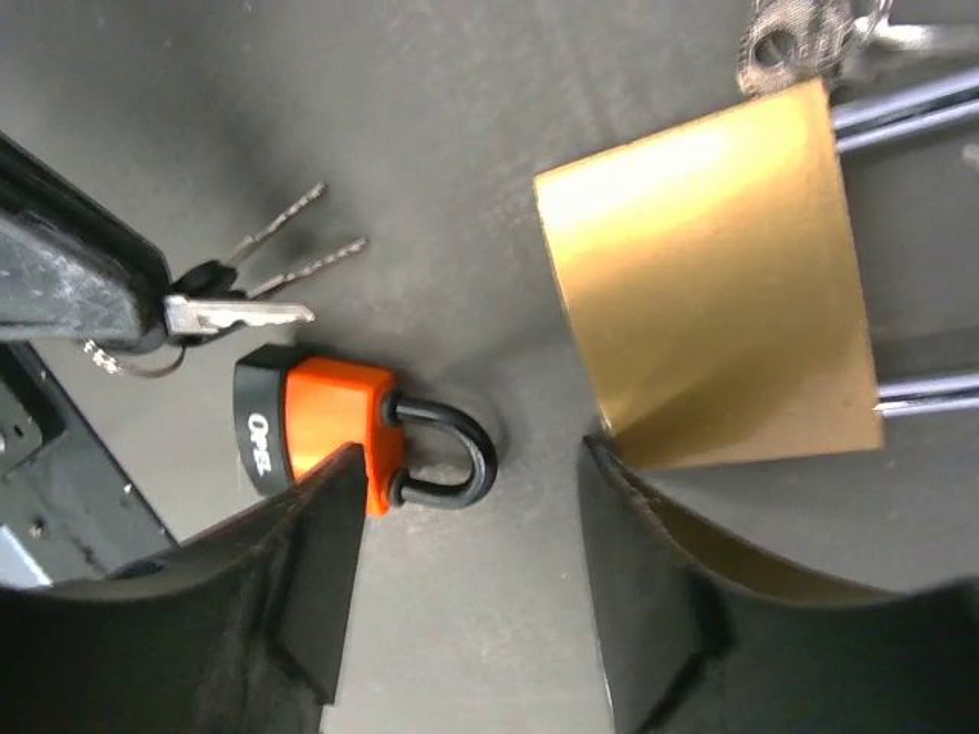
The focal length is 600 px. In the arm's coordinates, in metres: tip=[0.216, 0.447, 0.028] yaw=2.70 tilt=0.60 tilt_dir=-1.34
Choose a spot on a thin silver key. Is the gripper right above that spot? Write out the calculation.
Thin silver key: at (191, 317)
Going straight down, the gripper lands at: (481, 444)
Offset right in the picture: about -0.054 m
Offset up in the picture: about 0.037 m
Picture right, in the arm's axes = (cos(yaw), sin(yaw)) = (cos(2.70), sin(2.70)) = (-0.904, 0.427)
Picture up, in the arm's axes = (-sin(yaw), cos(yaw)) = (-0.427, -0.904)
Move = offset right * picture right + offset up * picture up = -0.054 * (-0.904, 0.427) + 0.037 * (-0.427, -0.904) = (0.033, -0.057) m
Goal = tip + move = (0.216, 0.447) + (0.033, -0.057) = (0.249, 0.390) m
Length of the move = sqrt(0.033^2 + (-0.057)^2) = 0.066 m
Lined up (within 0.02 m)? 0.066 >= 0.02, so no
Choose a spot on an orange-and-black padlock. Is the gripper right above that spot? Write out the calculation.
Orange-and-black padlock: at (303, 404)
Going straight down, the gripper lands at: (481, 444)
Offset right in the picture: about -0.046 m
Offset up in the picture: about 0.007 m
Picture right, in the arm's axes = (cos(yaw), sin(yaw)) = (cos(2.70), sin(2.70)) = (-0.904, 0.427)
Picture up, in the arm's axes = (-sin(yaw), cos(yaw)) = (-0.427, -0.904)
Move = offset right * picture right + offset up * picture up = -0.046 * (-0.904, 0.427) + 0.007 * (-0.427, -0.904) = (0.039, -0.026) m
Goal = tip + move = (0.216, 0.447) + (0.039, -0.026) = (0.255, 0.421) m
Length of the move = sqrt(0.039^2 + (-0.026)^2) = 0.047 m
Lined up (within 0.02 m)? 0.047 >= 0.02, so no
